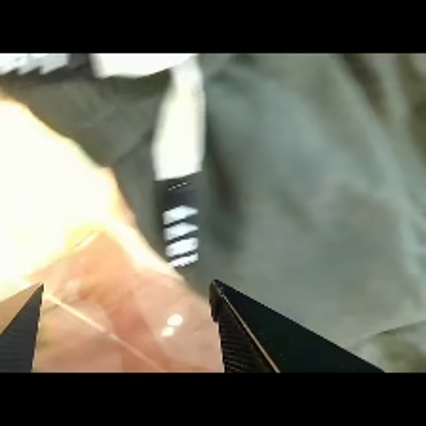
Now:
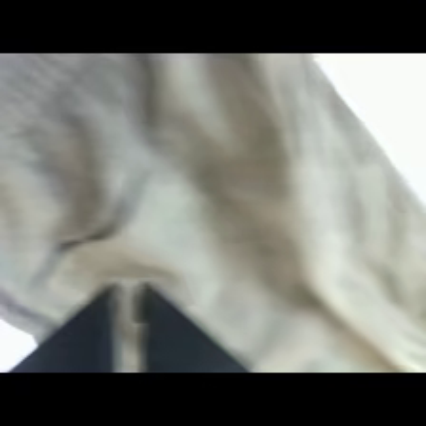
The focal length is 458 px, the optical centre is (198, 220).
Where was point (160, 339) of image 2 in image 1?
on the gripper
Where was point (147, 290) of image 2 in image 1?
on the gripper
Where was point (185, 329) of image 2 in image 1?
on the gripper
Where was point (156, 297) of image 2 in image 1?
on the gripper
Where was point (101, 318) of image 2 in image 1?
on the gripper
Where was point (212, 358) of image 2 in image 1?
on the gripper
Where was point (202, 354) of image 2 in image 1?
on the gripper
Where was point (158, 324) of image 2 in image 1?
on the gripper
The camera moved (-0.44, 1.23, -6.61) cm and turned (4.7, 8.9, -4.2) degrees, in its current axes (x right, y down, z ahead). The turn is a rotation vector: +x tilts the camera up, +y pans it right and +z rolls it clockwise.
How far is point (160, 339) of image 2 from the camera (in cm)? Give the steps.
Match in image 1: it moves with the camera, so can't triangulate
Depth by eye ≈ 11.7 cm
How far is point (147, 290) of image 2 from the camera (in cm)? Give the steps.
Match in image 1: it moves with the camera, so can't triangulate
Depth by eye ≈ 15.4 cm
